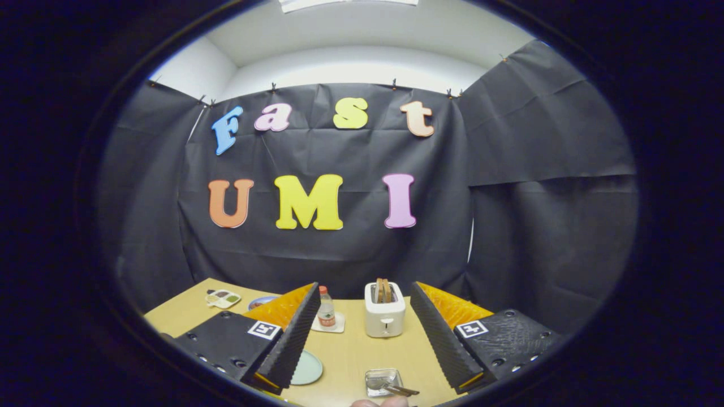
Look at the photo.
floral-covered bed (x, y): Not visible
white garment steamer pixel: Not found
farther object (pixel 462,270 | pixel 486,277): Pixel 462,270
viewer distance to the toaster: 17.1 inches
